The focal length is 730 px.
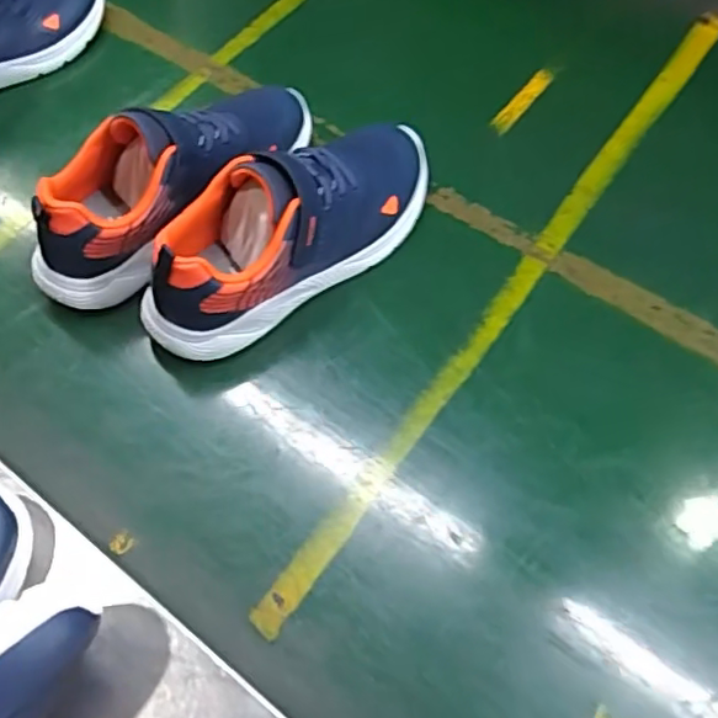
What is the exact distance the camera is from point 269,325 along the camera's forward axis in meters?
0.528

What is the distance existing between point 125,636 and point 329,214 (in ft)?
0.970

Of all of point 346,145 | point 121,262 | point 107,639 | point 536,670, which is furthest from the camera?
point 346,145

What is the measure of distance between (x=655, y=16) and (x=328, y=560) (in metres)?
0.597

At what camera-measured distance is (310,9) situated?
2.366ft

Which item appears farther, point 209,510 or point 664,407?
point 664,407

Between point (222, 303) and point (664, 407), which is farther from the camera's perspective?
point (664, 407)

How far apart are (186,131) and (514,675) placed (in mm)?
404

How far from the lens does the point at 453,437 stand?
20.26 inches

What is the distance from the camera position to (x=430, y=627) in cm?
46.1

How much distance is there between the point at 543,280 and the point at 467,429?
0.140 m

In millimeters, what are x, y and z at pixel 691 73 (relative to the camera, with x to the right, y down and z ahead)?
(303, -267, 702)

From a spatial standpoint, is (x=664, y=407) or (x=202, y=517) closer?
(x=202, y=517)

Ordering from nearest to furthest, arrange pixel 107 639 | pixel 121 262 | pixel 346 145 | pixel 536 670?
pixel 107 639 → pixel 536 670 → pixel 121 262 → pixel 346 145

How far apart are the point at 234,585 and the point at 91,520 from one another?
0.100m

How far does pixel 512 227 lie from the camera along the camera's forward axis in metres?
0.598

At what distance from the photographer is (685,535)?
49.8 cm

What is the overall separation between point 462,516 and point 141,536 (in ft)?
0.677

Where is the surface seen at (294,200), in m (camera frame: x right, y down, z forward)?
(-0.043, -0.105, 0.468)

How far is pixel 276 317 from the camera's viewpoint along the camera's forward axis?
0.526m

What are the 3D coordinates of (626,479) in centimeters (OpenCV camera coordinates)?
(16.9, 7.5, 51.1)

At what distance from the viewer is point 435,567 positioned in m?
0.476

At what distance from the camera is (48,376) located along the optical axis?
0.502m
